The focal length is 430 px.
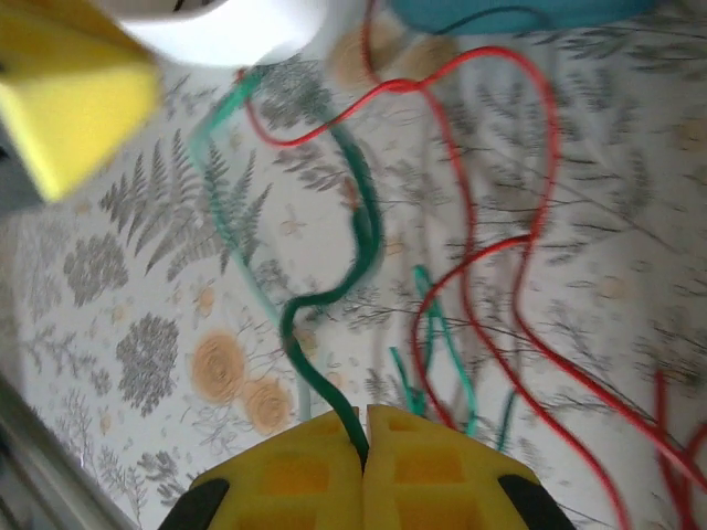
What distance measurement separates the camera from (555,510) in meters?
0.055

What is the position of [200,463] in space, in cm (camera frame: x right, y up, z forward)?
(-8.9, -11.3, 24.3)

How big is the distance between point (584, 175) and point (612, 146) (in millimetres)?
16

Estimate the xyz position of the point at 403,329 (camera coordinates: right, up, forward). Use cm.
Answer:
(2.2, -3.1, 20.4)

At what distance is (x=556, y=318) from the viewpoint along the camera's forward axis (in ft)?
0.581

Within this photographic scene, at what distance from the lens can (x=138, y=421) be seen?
0.269m

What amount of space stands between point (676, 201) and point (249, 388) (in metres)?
0.217

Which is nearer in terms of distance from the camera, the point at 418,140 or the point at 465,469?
the point at 465,469

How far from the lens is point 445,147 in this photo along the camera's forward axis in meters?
0.210

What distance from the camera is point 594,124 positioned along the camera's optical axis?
182 millimetres

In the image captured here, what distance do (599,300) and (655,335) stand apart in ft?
0.074

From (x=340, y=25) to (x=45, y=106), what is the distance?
201 mm

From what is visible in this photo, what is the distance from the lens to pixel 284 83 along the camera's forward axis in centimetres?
26.1

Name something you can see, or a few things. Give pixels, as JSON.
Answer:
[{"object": "green cable", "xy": [360, 221]}]

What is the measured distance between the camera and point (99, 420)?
0.932 feet

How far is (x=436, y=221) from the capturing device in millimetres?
206

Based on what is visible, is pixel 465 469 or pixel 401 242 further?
pixel 401 242

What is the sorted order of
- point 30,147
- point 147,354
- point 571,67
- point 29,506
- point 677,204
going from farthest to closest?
1. point 29,506
2. point 147,354
3. point 571,67
4. point 677,204
5. point 30,147
